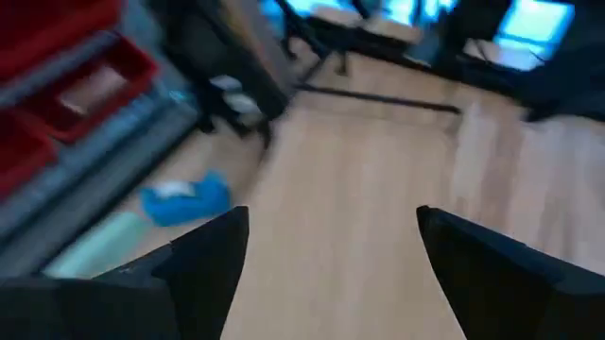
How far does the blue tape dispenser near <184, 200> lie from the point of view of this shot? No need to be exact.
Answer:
43 cm.
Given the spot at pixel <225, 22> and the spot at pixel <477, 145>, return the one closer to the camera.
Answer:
The spot at pixel <225, 22>.
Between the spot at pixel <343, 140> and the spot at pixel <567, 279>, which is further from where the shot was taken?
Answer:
The spot at pixel <343, 140>.
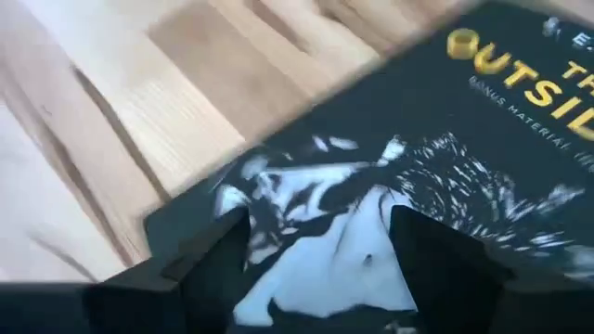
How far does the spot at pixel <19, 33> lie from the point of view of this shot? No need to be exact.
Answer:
18 cm.
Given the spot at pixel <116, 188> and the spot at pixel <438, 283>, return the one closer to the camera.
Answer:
The spot at pixel <438, 283>.
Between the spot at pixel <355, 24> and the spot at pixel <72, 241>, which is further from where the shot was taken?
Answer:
The spot at pixel <355, 24>.
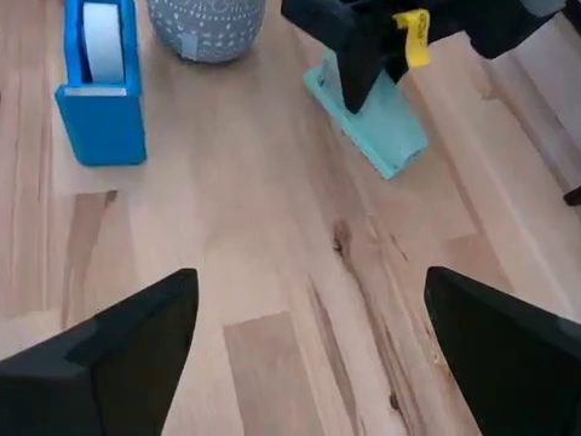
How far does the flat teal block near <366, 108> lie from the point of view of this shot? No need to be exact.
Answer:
33 cm.
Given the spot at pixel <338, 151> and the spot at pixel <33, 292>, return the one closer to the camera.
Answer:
The spot at pixel <33, 292>.
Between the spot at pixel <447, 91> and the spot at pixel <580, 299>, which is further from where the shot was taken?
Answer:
The spot at pixel <447, 91>.
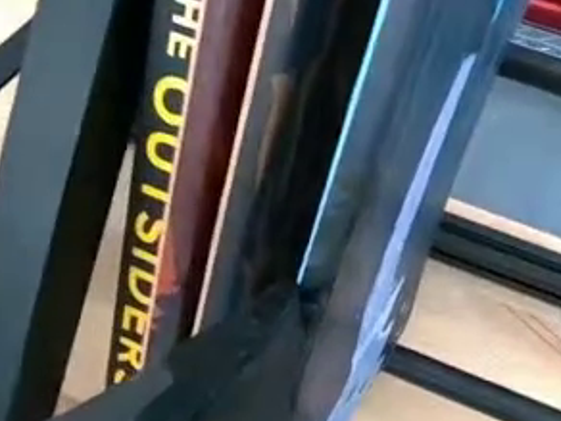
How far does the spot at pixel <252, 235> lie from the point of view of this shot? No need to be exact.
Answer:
12 cm.
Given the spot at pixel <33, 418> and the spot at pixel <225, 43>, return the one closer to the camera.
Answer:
The spot at pixel <225, 43>.
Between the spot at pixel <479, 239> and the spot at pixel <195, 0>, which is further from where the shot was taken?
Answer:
The spot at pixel <479, 239>.
